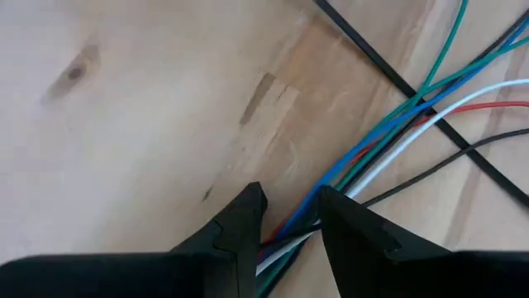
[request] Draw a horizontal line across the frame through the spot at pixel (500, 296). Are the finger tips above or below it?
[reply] above
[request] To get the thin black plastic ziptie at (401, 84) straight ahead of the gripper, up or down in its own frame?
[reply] up
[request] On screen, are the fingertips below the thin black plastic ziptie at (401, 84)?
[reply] yes
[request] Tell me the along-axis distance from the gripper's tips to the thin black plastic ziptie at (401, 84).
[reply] 3.3 cm
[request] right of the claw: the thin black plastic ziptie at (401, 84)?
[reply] yes
